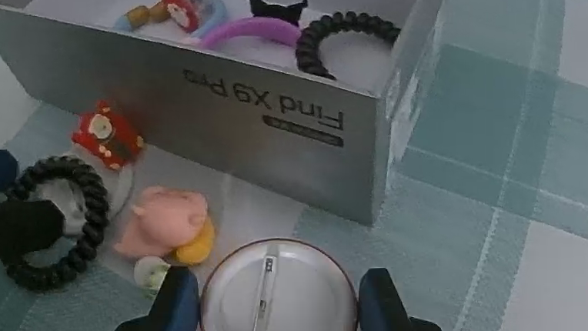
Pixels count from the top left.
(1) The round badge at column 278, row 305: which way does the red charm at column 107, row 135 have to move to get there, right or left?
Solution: right
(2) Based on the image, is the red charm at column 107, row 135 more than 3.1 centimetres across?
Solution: no
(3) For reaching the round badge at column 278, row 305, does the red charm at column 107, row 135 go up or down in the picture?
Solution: down
